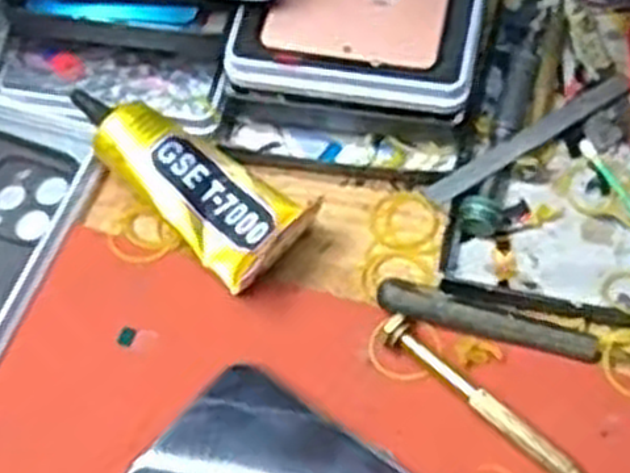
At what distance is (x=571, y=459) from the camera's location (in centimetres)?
36.5

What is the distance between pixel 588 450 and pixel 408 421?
0.217 ft

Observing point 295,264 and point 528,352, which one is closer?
point 528,352

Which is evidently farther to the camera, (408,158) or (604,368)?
(408,158)

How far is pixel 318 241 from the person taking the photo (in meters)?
0.430

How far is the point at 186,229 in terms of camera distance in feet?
1.372

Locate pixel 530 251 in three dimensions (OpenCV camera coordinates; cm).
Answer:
(8.7, 0.6, 41.5)

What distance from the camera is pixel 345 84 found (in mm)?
419

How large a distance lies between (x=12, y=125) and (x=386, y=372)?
0.200 m

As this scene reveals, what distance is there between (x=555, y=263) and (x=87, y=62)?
0.723ft

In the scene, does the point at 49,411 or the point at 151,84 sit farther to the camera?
the point at 151,84

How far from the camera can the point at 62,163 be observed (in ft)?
1.503

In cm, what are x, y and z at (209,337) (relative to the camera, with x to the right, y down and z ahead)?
(-4.0, 3.9, 40.4)

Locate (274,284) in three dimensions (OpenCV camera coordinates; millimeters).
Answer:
(-16, 19, 419)

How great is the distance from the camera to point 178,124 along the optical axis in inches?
17.58

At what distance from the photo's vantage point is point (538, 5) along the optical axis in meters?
0.465

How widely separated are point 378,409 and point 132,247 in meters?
0.123

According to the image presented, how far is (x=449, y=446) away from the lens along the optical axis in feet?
1.229

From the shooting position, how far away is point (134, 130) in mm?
426

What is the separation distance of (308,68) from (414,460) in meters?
0.159

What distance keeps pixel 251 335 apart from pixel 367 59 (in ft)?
0.392
